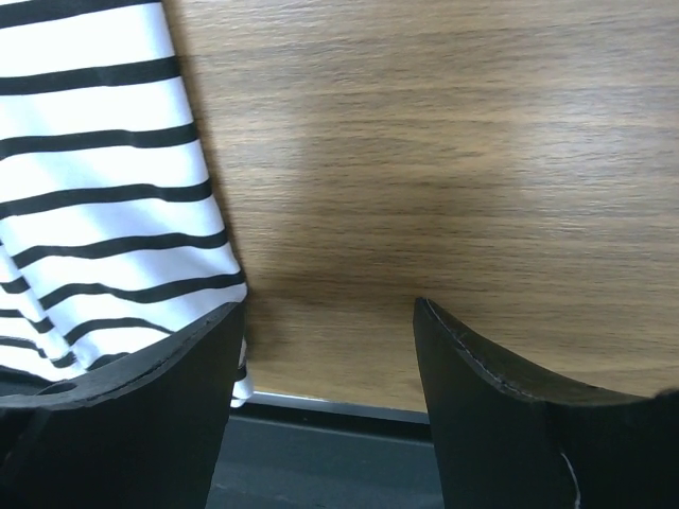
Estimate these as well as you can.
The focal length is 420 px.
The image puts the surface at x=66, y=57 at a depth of 12.4 centimeters.
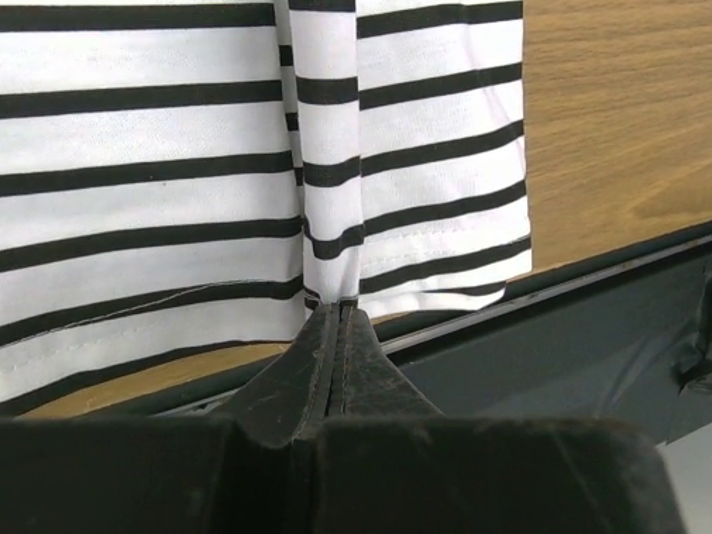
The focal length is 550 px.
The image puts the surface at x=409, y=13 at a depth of 15.8 centimeters.
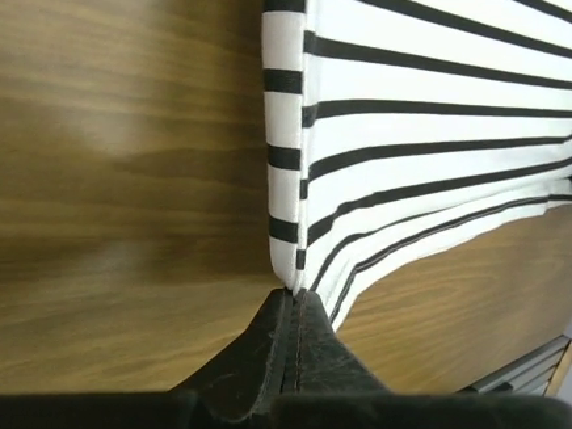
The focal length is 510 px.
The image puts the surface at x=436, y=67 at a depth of 21.7 centimeters.
